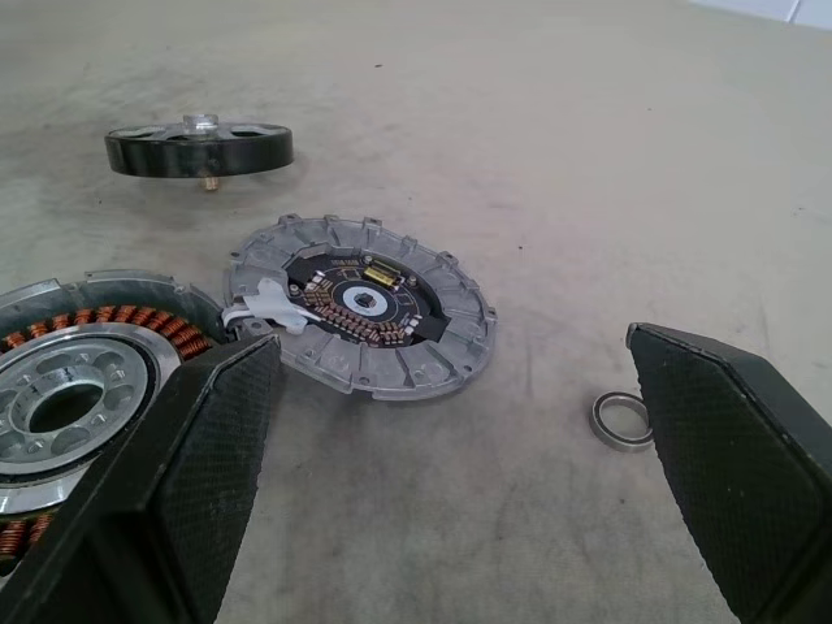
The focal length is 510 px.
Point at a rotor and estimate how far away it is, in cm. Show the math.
Position in the image: (200, 147)
Edges: (107, 152), (293, 152)
Size in the image = 293 - 107 = 186 px
Actual size ~ 7.6 cm
Depth = focal length * actual size / size in the image = 510 * 7.6 / 186 = 20.8 cm
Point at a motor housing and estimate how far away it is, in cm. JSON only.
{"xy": [78, 391], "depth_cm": 13.4}
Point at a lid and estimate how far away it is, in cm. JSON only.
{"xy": [363, 320], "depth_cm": 15.3}
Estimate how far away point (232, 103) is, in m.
0.308
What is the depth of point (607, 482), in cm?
13.6
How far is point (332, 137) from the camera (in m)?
0.280
